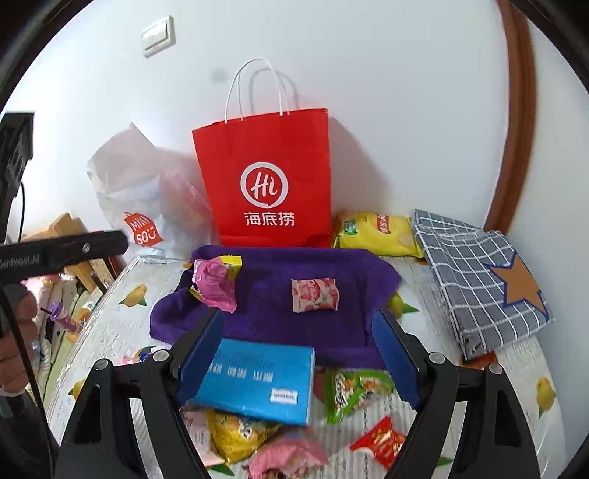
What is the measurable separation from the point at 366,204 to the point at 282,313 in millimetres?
309

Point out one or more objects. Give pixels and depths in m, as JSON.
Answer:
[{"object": "yellow crisp packet", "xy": [375, 234], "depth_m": 0.427}, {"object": "green wrapped sweet pack", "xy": [353, 390], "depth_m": 0.198}, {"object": "small pink strawberry-print sachet", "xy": [315, 294], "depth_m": 0.341}, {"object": "purple towel", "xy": [279, 324], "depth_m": 0.320}, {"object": "blue rectangular tissue pack", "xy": [254, 383], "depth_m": 0.197}, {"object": "crumpled pink wrapper", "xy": [215, 283], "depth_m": 0.331}]

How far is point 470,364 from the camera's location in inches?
8.64

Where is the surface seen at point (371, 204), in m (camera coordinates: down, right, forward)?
(-0.105, 0.165, 0.491)

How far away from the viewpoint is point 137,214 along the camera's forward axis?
369 mm

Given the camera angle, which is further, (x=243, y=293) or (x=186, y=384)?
(x=243, y=293)

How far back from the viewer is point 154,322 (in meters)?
0.289

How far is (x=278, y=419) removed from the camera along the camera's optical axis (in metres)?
0.172

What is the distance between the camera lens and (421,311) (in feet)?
1.025

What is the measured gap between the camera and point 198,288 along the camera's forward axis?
0.333 metres

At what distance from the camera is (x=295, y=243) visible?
428mm

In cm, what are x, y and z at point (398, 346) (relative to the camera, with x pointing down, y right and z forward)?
(3.9, 4.0, 7.9)

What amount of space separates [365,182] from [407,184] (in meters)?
0.099

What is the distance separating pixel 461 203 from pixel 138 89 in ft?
2.732

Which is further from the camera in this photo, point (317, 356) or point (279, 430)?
point (317, 356)

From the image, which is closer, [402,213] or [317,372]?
[317,372]

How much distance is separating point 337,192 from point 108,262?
85.1 centimetres

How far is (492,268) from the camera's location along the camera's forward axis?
0.343 metres
